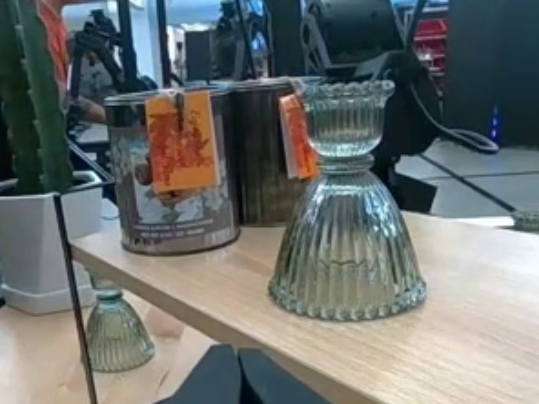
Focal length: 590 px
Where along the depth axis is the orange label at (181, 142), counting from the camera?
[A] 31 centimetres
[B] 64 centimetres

A

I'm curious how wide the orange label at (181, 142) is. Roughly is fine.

3 centimetres.

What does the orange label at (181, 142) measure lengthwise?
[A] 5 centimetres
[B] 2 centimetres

A

